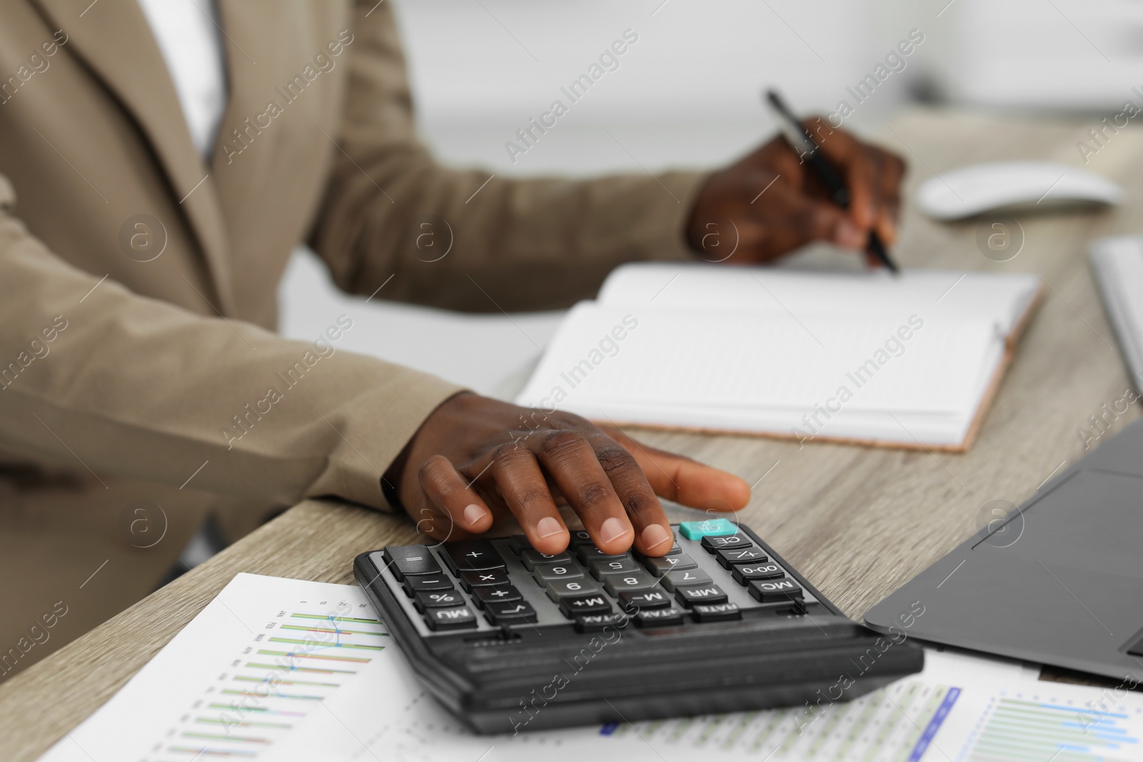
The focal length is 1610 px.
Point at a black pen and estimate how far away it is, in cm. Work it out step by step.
Location: (823, 171)
Edge pixels: (769, 91), (894, 271)
Span in the image = sqrt((894 - 769)**2 + (271 - 91)**2) = 219 px
True span ~ 10.9 cm
Depth = focal length * true span / span in the image = 1610 * 10.9 / 219 = 80.1 cm
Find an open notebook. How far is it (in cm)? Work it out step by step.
Location: (791, 350)
Edge pixels: (544, 354), (1011, 350)
Span in the image = sqrt((1011 - 544)**2 + (354 - 350)**2) = 467 px
True span ~ 19.3 cm
Depth = focal length * true span / span in the image = 1610 * 19.3 / 467 = 66.5 cm
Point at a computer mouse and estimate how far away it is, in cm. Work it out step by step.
Location: (1011, 188)
Edge pixels: (917, 193), (1118, 186)
Span in the image = sqrt((1118 - 917)**2 + (193 - 186)**2) = 201 px
True span ~ 11.3 cm
Depth = focal length * true span / span in the image = 1610 * 11.3 / 201 = 90.5 cm
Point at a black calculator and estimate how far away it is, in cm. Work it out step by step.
Location: (619, 628)
Edge pixels: (381, 615), (920, 651)
Span in the image = sqrt((920 - 381)**2 + (651 - 615)**2) = 540 px
True span ~ 16.2 cm
Depth = focal length * true span / span in the image = 1610 * 16.2 / 540 = 48.3 cm
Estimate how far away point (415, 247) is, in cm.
90.6
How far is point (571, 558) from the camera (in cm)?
51.7
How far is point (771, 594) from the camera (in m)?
0.498
